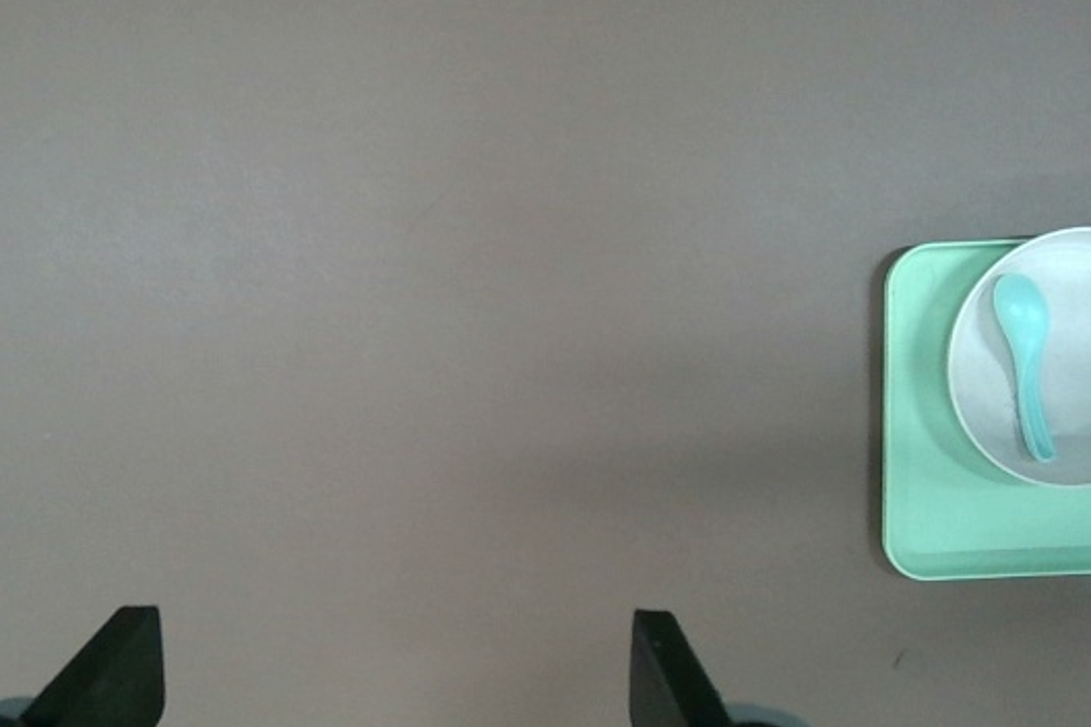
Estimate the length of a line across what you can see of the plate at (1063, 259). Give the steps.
Real size ≈ 17.9 cm
Edges: (1024, 244), (1024, 478)
Size in pixels = 478 − 244 = 234 px
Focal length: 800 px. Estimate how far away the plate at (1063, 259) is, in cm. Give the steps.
Distance = focal length × real size ÷ size in pixels = 800 × 17.9 ÷ 234 = 61.2 cm
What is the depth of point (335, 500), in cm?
63.1
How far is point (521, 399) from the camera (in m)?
0.62
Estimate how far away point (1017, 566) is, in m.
0.64
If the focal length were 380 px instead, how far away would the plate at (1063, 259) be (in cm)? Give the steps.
Distance = focal length × real size ÷ size in pixels = 380 × 17.9 ÷ 234 = 29.1 cm
